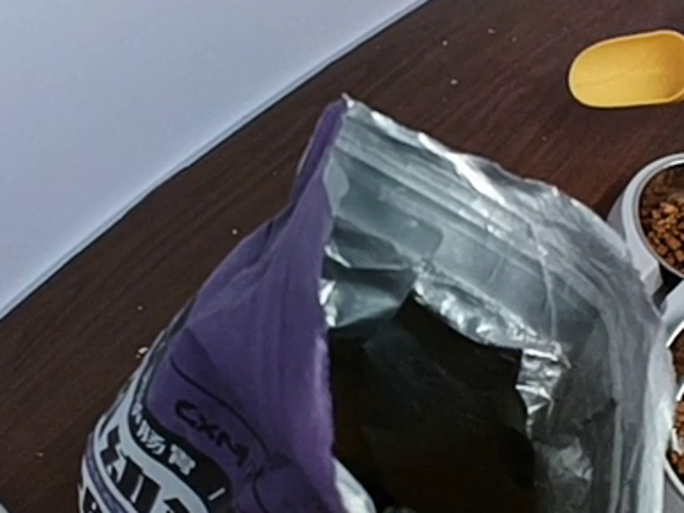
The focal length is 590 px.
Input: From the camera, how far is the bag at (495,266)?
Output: About 0.176 meters.
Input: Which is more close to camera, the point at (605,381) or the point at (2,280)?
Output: The point at (605,381), I think.
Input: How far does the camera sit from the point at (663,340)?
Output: Close to 0.129 meters.
